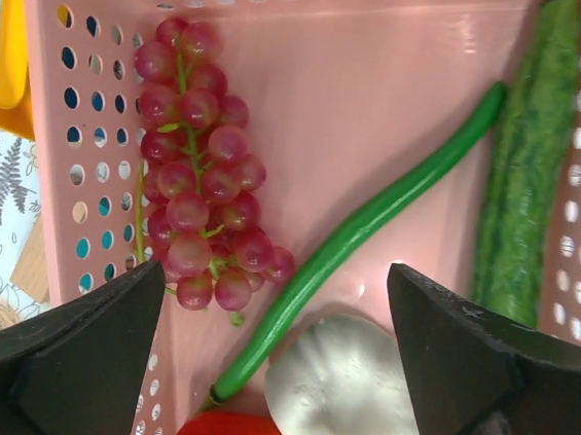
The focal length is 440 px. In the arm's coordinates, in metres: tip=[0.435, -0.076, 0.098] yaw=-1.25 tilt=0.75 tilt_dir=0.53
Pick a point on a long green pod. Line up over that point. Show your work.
Long green pod: at (410, 186)
Where the gripper would land: (306, 232)
Offset right in the picture ≈ 0.050 m
Offset up in the picture ≈ 0.026 m
Picture right, in the arm's axes = (cos(yaw), sin(yaw)) = (cos(-1.25), sin(-1.25)) = (0.315, -0.949)
Picture up, in the arm's axes = (-sin(yaw), cos(yaw)) = (0.949, 0.315)
Move = offset right × picture right + offset up × picture up = 0.050 × (0.315, -0.949) + 0.026 × (0.949, 0.315) = (0.040, -0.039) m
Target = tip + move = (0.435, -0.076) + (0.040, -0.039) = (0.475, -0.115) m
Distance to move = √(0.040² + (-0.039)²) = 0.056 m
Lined up already (within 0.02 m)? 0.056 ≥ 0.02, so no
